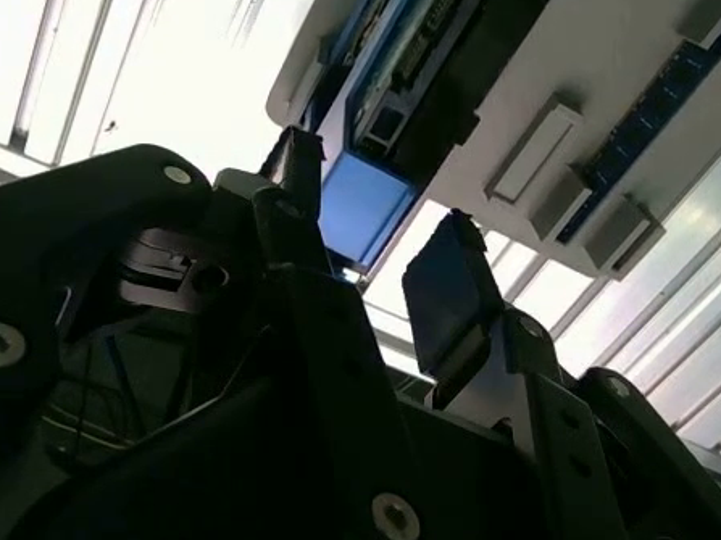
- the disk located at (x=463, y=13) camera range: 14.3 cm
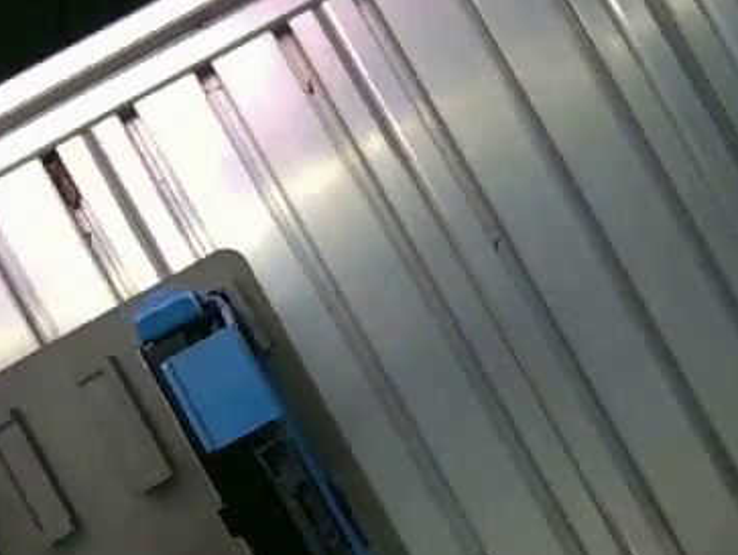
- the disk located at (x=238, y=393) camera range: 20.0 cm
